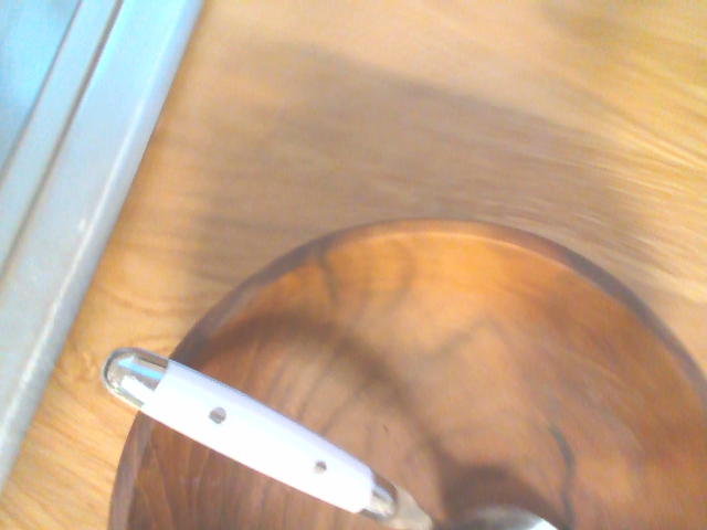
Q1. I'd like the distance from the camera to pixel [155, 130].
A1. Approximately 9.6 inches.

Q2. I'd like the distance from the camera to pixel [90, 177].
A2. Approximately 8.9 inches.

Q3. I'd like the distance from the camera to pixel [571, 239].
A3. Approximately 9.9 inches.

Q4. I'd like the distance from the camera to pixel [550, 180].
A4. Approximately 10.0 inches.

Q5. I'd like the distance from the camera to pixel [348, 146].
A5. Approximately 9.9 inches.

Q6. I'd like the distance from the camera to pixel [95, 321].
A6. Approximately 9.1 inches.

